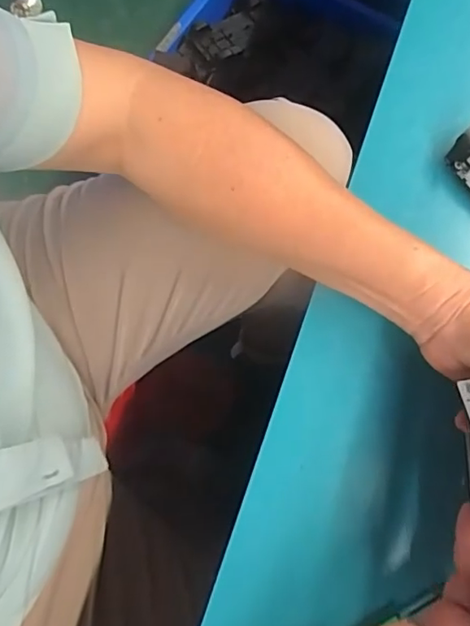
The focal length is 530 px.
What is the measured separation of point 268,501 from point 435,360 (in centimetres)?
12.9

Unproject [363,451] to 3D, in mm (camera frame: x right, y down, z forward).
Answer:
(79, 81, 337)

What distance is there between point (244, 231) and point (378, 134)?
0.408ft

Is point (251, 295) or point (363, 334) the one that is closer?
point (363, 334)

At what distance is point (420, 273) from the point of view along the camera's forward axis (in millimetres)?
275

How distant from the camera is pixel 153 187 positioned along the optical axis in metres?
0.321

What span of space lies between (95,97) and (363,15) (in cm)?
68.8

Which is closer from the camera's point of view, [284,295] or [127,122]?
[127,122]

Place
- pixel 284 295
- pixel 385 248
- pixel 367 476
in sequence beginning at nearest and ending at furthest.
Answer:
pixel 385 248
pixel 367 476
pixel 284 295

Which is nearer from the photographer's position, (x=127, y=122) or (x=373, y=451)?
(x=127, y=122)

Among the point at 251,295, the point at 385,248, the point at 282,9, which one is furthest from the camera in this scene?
the point at 282,9

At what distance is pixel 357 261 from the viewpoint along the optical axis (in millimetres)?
288

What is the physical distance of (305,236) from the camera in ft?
0.969

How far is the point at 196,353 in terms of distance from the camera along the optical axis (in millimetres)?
744

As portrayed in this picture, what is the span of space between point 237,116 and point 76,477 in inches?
10.84

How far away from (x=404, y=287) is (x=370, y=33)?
2.232ft

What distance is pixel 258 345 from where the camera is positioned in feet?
2.376

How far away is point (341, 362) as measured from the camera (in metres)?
0.339

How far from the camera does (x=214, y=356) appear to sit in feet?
2.424

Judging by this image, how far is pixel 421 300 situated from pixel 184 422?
0.517 meters

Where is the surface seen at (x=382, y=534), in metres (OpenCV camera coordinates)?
(0.087, 0.124, 0.328)

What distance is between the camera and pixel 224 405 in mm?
741

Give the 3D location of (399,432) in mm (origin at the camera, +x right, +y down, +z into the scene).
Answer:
(102, 70, 333)
